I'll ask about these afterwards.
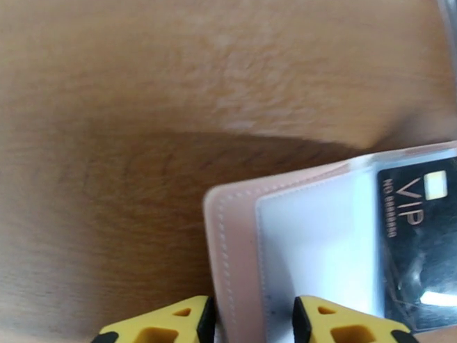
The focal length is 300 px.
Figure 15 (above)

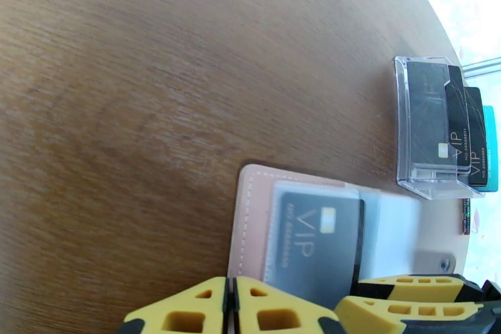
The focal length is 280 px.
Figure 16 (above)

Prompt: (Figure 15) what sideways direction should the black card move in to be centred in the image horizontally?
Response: left

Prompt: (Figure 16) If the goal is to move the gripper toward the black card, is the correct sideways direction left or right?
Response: right

